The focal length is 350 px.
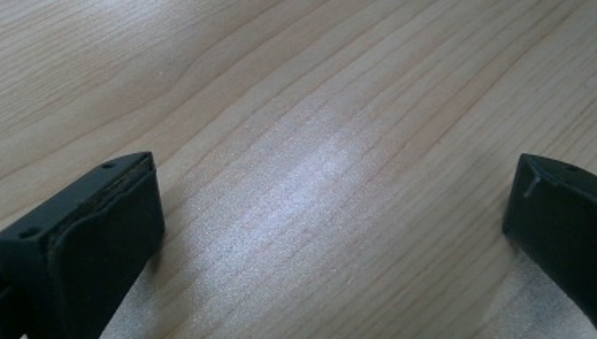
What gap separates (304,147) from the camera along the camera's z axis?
107mm

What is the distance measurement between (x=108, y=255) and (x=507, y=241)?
98 mm

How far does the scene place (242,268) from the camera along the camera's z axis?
0.094 meters

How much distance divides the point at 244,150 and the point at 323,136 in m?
0.025

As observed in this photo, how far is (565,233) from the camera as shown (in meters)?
0.064

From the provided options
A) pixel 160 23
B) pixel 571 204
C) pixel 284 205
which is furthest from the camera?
pixel 160 23

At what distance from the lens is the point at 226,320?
0.291 ft

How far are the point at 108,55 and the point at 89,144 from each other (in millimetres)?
34

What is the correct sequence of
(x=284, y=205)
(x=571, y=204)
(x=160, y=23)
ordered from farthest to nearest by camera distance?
(x=160, y=23) > (x=284, y=205) > (x=571, y=204)

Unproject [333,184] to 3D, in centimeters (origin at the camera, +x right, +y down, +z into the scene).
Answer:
(1.0, 0.4, 10.2)

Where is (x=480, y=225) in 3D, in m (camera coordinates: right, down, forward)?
(0.052, 0.016, 0.097)

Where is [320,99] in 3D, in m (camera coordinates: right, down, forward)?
(0.007, -0.023, 0.114)

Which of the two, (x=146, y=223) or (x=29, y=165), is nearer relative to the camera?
(x=146, y=223)

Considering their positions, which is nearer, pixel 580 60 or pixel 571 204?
pixel 571 204

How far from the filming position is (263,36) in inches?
4.88

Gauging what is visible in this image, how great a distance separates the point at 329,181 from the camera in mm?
103

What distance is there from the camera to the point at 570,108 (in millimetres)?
111

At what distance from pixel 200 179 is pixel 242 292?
34mm

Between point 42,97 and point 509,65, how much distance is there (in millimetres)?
156

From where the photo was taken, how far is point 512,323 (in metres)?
0.087

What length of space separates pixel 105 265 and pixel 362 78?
9.0 cm

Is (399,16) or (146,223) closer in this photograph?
(146,223)

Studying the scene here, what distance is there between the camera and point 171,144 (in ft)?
0.354
